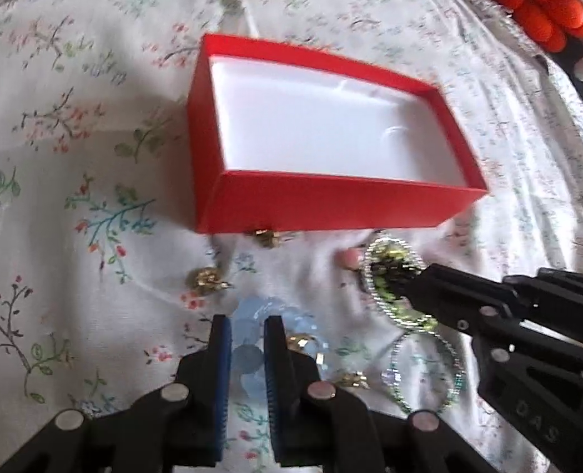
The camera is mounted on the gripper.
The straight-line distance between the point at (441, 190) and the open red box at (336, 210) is 6.3 centimeters.
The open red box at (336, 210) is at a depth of 17.8 centimeters.
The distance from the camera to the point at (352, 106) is 20.3 centimeters.
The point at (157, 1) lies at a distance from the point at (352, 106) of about 18.5 centimeters.
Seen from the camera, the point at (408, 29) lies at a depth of 34.8 centimeters.
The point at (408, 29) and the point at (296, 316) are 37.4 centimeters apart.
